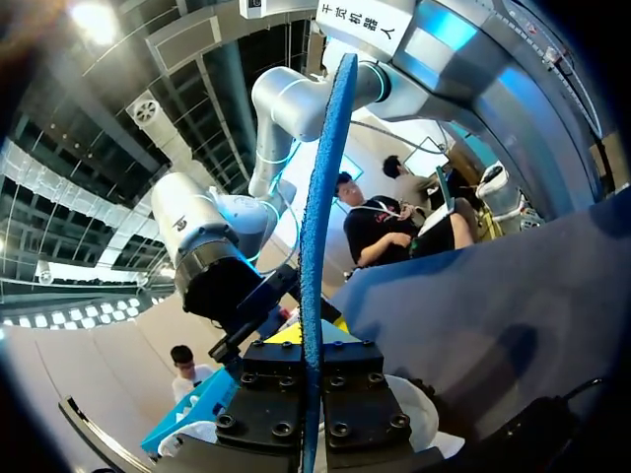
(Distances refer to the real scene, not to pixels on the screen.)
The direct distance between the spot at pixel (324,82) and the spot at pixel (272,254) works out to 2.12 m.
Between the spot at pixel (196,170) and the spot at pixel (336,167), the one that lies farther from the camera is the spot at pixel (196,170).
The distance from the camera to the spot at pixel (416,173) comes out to 2.27 m.
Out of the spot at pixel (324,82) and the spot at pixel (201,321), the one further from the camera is the spot at pixel (201,321).
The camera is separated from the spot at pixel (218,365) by 2.02 m.
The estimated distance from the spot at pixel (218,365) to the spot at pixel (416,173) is 3.39 m.
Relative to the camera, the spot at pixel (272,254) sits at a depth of 2.35 m.
